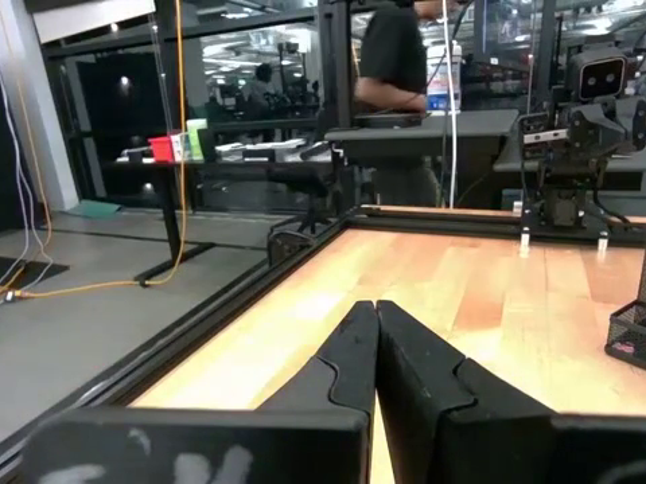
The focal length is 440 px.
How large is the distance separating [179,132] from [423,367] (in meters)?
2.640

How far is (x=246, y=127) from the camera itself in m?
4.029

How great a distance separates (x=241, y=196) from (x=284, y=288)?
382.1 cm

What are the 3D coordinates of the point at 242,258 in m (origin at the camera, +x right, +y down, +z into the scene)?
(-0.585, 0.123, 3.189)

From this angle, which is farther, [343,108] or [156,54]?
[156,54]

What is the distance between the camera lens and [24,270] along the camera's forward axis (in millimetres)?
3231

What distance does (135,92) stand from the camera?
442.0 cm

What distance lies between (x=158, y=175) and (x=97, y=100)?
2391mm

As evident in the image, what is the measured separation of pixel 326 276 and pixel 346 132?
2.203ft

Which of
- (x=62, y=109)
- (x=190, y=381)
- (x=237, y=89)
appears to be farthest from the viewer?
(x=62, y=109)

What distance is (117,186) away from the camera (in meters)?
4.900

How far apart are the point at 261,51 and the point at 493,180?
3.442m

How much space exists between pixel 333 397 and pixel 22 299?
3288 millimetres

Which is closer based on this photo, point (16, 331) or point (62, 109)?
point (16, 331)

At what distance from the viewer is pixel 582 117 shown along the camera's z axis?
1.590 feet

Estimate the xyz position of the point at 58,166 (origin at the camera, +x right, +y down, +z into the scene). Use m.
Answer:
(-2.923, -0.841, 4.778)

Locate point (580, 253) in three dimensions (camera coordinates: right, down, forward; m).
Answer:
(0.384, 0.017, 0.645)

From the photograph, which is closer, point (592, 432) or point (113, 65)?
point (592, 432)

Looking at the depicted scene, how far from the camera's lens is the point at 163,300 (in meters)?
2.579

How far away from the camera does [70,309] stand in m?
2.545

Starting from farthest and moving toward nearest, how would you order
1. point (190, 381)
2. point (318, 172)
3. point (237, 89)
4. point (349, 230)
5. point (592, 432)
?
point (237, 89) > point (318, 172) > point (349, 230) > point (190, 381) > point (592, 432)

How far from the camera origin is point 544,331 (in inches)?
17.78

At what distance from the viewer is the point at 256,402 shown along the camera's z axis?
0.369 m
